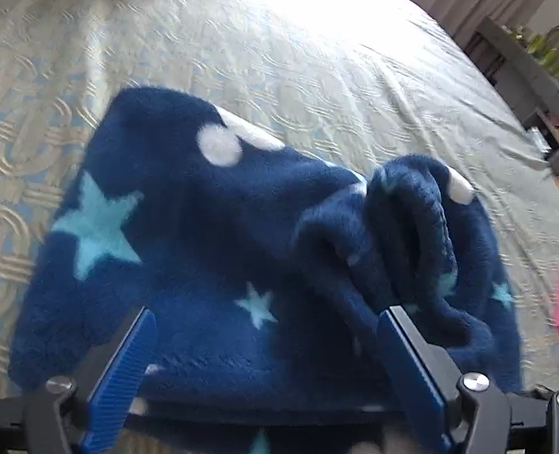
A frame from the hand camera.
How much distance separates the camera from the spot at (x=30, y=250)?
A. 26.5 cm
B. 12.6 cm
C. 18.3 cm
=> C
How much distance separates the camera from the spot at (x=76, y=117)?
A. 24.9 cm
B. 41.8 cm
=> A
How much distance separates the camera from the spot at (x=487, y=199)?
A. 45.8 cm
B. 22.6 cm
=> A
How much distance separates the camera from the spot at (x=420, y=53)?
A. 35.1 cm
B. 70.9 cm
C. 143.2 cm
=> B
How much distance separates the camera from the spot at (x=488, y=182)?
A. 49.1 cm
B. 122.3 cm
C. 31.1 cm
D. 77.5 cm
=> A
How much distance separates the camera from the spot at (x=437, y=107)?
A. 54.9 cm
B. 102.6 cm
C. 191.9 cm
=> A
